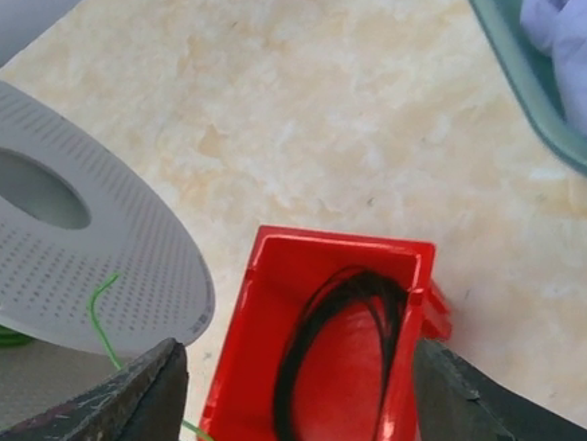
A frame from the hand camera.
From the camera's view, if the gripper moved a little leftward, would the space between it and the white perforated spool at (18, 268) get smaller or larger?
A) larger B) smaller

B) smaller

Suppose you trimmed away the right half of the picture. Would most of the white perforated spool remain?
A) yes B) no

A) yes

